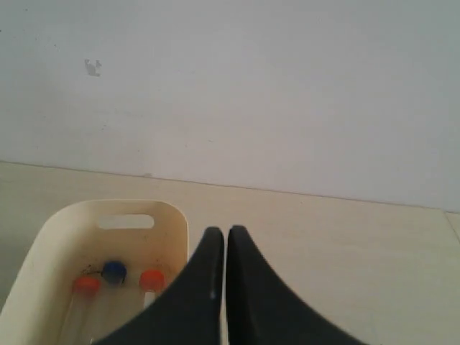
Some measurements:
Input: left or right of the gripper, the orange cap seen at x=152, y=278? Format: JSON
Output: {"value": "left"}
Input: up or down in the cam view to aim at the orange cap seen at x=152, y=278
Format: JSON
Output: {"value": "down"}
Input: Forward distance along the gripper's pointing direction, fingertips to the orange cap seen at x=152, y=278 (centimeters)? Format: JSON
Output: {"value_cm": 32.3}
